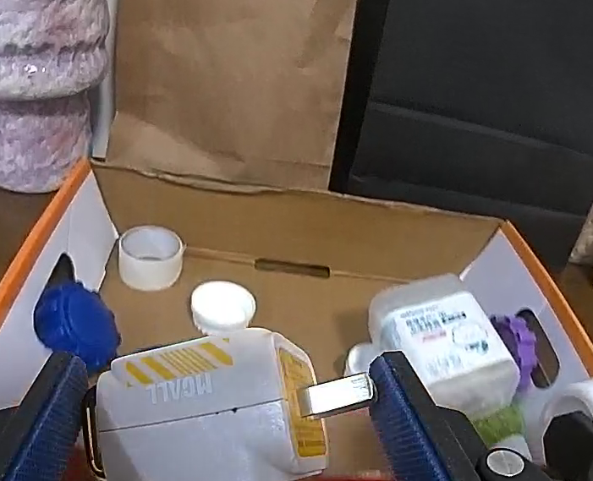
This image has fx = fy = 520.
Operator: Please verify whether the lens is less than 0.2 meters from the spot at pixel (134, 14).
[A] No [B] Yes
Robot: [A]
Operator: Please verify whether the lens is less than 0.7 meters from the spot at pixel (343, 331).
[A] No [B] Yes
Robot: [B]
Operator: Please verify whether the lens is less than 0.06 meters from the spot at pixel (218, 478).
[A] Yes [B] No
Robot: [B]
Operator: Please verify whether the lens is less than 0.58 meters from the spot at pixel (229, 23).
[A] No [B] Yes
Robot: [B]
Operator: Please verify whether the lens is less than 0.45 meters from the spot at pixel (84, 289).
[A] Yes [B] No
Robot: [A]
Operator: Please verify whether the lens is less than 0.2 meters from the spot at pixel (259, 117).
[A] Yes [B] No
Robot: [B]
